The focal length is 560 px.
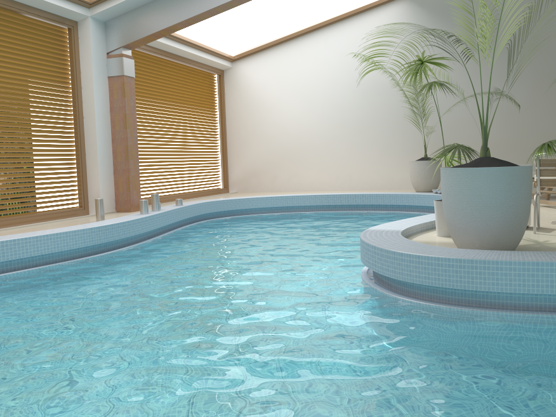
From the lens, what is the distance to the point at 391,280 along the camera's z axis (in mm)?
4239

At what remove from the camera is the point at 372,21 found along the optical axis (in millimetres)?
12467

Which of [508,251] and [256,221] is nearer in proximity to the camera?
[508,251]

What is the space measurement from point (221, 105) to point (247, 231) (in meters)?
6.30

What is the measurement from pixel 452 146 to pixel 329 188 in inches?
329

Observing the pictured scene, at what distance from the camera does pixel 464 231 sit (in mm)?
4076

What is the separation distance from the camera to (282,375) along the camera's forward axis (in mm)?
2641

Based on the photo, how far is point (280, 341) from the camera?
3.13 meters

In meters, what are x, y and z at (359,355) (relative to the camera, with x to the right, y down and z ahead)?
(0.41, 0.75, 2.86)

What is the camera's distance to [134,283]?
4857 millimetres

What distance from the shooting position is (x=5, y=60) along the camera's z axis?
7697 millimetres

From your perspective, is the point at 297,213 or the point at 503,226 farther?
the point at 297,213

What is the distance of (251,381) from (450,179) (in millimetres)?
2285

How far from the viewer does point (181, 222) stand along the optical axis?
9.17 metres

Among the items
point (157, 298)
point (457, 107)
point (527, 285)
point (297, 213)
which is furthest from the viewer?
point (457, 107)

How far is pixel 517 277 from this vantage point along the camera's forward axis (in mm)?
3447

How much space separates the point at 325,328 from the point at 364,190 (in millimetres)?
9755

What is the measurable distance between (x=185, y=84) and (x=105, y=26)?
3.49 meters

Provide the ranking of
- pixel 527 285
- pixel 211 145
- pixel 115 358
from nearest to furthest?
pixel 115 358 → pixel 527 285 → pixel 211 145

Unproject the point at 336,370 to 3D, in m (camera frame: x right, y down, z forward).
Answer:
(0.27, 0.77, 2.67)

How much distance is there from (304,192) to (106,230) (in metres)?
6.88

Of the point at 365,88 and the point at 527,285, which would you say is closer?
the point at 527,285

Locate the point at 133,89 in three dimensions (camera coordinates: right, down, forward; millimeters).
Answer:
(-2362, -1944, 9241)
